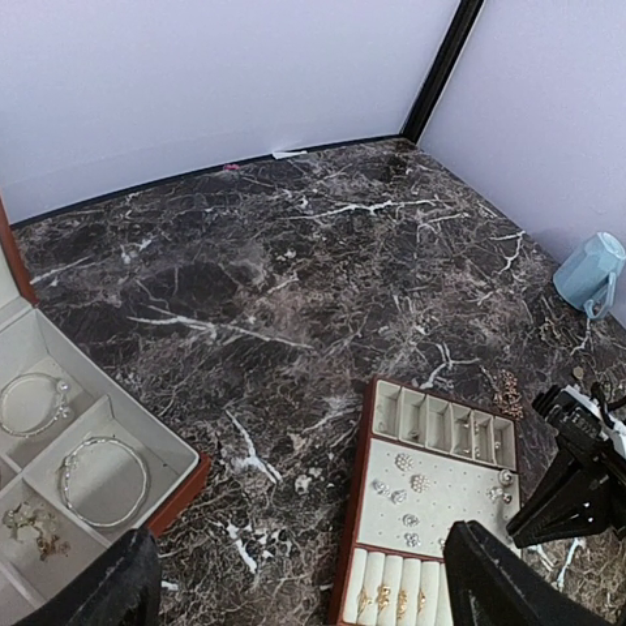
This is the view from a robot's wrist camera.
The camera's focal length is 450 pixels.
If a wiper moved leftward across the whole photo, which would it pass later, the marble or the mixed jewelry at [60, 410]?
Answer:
the mixed jewelry
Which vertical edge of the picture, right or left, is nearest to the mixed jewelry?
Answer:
left
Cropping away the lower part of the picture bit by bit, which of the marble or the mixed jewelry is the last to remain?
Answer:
the marble
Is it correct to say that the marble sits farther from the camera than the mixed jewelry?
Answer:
yes
